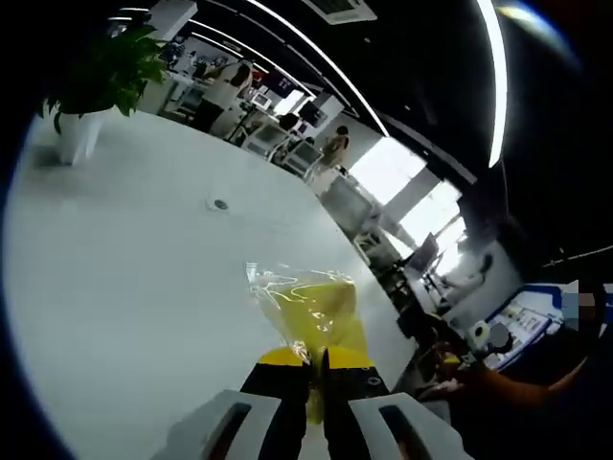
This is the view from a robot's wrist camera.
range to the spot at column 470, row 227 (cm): 78
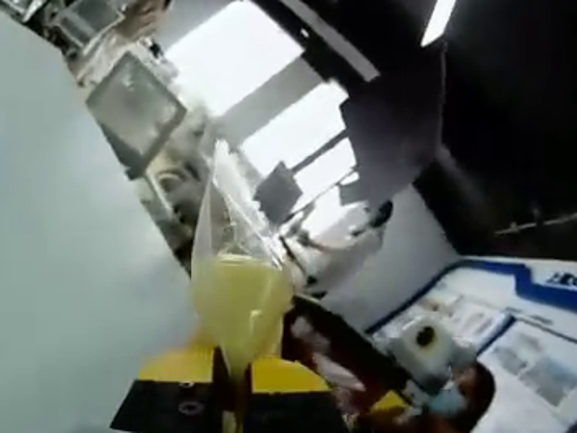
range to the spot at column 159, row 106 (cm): 134
